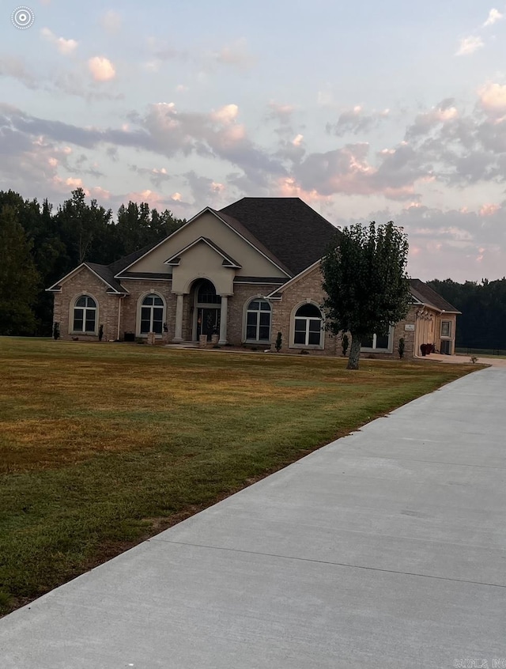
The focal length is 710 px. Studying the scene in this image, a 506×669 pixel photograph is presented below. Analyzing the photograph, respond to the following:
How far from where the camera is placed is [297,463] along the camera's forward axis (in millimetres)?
8586

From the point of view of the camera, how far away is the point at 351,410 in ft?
45.9

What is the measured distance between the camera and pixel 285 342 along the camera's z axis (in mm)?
42812

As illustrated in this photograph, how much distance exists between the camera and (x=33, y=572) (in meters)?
4.69

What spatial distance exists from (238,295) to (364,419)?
33.1 metres

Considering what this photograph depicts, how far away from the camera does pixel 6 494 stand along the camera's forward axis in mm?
6711

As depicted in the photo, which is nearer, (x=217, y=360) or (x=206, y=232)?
(x=217, y=360)

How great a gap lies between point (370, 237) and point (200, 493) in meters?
23.8

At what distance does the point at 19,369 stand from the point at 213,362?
9.66 meters

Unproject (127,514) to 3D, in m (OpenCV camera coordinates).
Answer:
(-1.07, 1.54, 6.12)

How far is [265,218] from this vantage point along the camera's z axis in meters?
50.4

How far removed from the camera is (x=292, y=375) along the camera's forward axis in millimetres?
24156

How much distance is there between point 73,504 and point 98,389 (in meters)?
10.4

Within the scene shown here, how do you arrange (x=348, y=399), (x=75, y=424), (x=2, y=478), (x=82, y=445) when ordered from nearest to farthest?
(x=2, y=478) < (x=82, y=445) < (x=75, y=424) < (x=348, y=399)

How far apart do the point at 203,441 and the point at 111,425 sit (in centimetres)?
199

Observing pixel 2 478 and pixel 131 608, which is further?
pixel 2 478

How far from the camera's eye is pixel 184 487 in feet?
23.6

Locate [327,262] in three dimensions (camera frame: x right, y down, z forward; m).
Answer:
(3.12, -3.02, 29.88)

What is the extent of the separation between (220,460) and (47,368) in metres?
15.6

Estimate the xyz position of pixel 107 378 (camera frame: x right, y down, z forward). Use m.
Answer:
(-4.06, 1.22, 19.88)

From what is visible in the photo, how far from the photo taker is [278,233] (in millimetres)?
49188

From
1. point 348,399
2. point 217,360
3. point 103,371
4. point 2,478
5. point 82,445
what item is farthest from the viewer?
point 217,360

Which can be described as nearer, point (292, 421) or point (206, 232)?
point (292, 421)
